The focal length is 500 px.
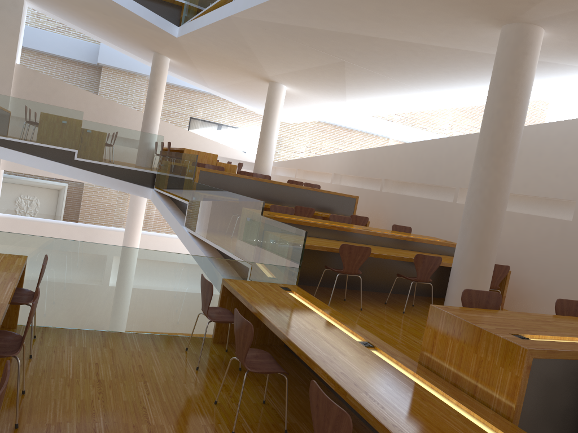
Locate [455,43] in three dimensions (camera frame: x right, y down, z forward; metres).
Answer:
(2.12, -2.21, 6.39)

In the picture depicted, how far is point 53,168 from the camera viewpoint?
983 cm

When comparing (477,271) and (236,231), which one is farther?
(236,231)

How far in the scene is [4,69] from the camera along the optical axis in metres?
13.0

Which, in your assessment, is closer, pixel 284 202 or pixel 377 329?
pixel 377 329

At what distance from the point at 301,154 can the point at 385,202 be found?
4.90 metres

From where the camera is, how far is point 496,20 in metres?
5.23

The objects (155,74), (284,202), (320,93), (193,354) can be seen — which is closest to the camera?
(193,354)

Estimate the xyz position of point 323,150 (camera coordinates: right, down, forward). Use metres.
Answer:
(0.92, -1.74, 13.21)

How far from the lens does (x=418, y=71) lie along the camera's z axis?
26.1ft

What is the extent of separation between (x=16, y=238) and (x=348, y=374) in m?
2.98

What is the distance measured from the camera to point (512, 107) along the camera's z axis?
519cm

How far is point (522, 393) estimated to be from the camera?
2526mm

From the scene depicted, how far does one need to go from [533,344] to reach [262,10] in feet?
19.0

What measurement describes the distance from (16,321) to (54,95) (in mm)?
11175

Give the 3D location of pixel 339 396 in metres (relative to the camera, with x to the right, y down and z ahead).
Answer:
(0.39, 1.40, 3.89)

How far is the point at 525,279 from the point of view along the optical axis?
6.86m

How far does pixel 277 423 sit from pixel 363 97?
8.43 meters

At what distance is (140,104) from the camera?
14.7 meters

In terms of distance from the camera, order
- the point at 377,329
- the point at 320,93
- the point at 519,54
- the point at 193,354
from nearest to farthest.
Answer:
the point at 193,354, the point at 377,329, the point at 519,54, the point at 320,93

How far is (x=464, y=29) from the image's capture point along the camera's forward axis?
18.9ft

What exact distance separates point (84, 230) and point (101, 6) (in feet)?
21.2

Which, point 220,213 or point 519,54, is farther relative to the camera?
point 220,213
